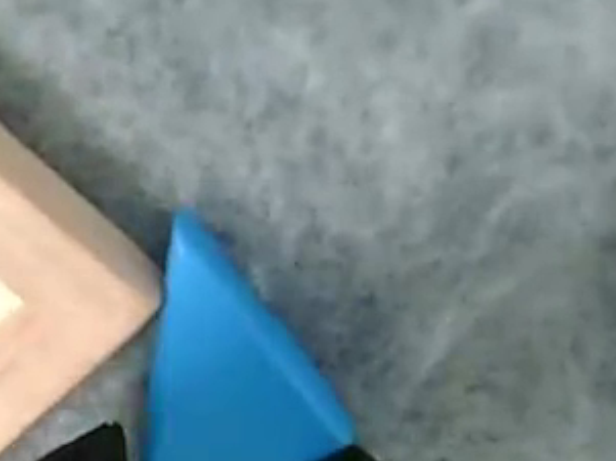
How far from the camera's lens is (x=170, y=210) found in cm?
10.5

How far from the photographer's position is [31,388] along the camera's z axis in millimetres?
106

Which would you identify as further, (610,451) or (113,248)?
(610,451)

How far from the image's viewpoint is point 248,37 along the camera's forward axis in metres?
0.10

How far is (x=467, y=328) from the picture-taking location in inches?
4.43

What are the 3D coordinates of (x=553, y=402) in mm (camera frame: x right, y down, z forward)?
(30, 21, 117)

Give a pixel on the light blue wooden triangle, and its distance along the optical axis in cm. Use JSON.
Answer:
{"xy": [228, 375], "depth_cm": 10.5}

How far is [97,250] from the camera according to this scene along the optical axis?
9.9 centimetres

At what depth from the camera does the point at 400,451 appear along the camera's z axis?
0.12 metres

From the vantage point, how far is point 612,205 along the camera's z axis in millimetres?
107

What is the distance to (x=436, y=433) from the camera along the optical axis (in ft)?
0.39

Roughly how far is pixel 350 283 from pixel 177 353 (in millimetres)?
22

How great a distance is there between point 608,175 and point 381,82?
27 millimetres

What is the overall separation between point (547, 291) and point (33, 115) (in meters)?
0.06

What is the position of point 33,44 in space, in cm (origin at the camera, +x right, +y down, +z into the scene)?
(-2.9, -2.0, 9.7)

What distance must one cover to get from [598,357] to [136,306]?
0.06 metres

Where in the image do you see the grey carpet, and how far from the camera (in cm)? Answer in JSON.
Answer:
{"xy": [547, 68], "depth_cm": 10.0}
